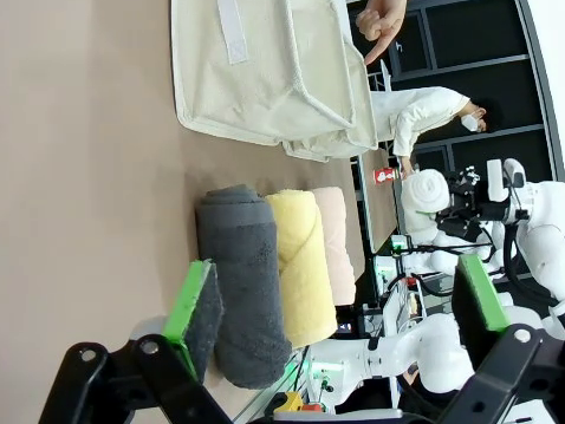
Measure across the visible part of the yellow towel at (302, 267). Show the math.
Actual size ≈ 21.5 cm
Endpoints: (291, 190), (313, 342)
Apparent size = √((313 - 291)² + (342 - 190)²) = 154 px
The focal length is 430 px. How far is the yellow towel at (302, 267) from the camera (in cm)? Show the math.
Depth = focal length · actual size / apparent size = 430 · 21.5 / 154 = 60.0 cm
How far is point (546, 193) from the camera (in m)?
0.788
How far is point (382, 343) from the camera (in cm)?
103.4
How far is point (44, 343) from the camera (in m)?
0.210
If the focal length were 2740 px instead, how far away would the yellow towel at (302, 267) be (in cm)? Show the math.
Depth = focal length · actual size / apparent size = 2740 · 21.5 / 154 = 382.5 cm
